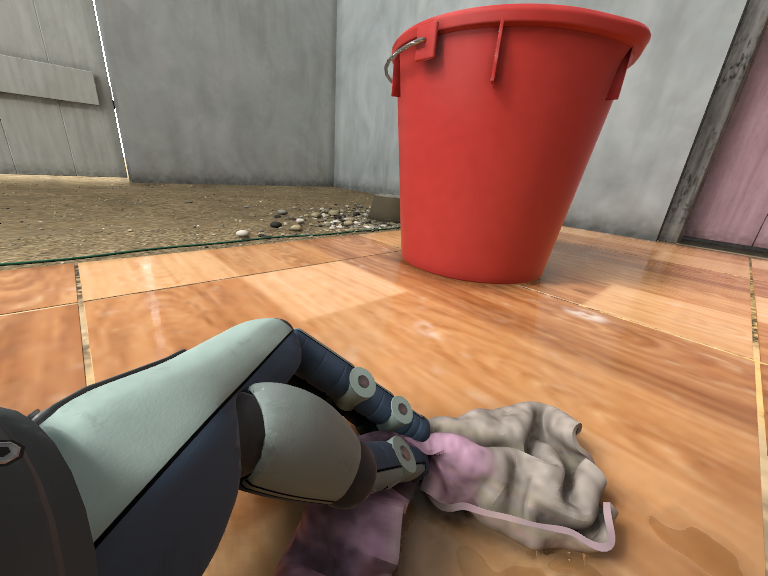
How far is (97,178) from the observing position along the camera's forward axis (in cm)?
126.2

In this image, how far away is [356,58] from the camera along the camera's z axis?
4.798 ft

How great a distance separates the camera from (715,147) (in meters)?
0.727

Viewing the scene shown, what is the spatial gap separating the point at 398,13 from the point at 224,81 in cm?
73.8

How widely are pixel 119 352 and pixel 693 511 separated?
0.317 meters

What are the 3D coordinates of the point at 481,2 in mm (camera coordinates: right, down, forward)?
(308, -903, 1015)

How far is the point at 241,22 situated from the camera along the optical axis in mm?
1266

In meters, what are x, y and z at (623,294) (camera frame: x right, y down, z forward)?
(0.298, 0.008, 0.399)

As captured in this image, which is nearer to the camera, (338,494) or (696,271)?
(338,494)

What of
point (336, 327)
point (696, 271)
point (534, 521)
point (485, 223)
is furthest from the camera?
point (696, 271)

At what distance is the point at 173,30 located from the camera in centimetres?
114.0

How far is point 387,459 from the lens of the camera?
4.19 inches

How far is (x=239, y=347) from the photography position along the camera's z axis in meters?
0.087

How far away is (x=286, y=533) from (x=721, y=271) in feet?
2.526

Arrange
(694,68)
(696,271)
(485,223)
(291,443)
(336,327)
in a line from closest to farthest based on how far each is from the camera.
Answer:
(291,443), (336,327), (485,223), (696,271), (694,68)

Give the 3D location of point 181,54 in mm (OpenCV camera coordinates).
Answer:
(-741, -855, 1174)

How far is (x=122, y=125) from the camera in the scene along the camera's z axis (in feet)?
3.697

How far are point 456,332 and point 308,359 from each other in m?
0.177

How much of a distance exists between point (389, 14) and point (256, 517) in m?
1.658

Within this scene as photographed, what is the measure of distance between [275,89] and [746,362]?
168.5 cm

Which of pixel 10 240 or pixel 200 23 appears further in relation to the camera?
pixel 200 23

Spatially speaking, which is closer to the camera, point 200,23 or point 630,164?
point 630,164

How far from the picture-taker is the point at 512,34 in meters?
0.286
